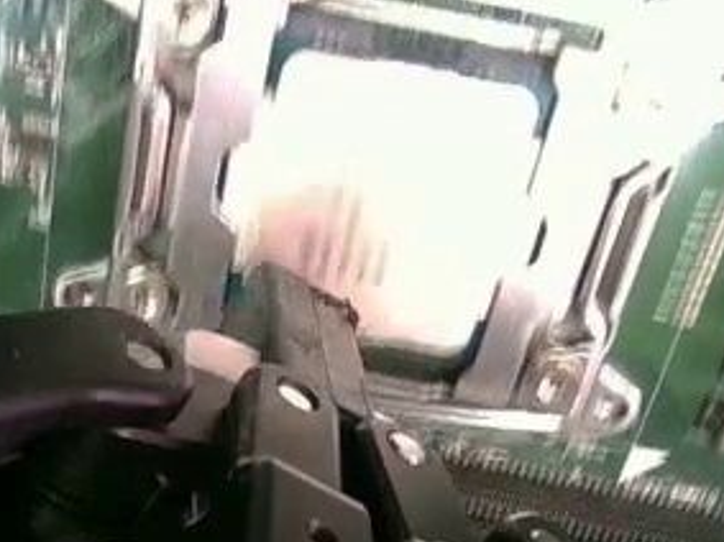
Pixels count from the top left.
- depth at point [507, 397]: 17.5 cm
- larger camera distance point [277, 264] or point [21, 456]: Point [277, 264]
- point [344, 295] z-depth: 16.7 cm
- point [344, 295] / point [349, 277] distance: 0.3 cm
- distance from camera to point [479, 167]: 16.1 cm
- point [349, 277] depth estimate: 16.7 cm
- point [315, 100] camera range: 15.8 cm
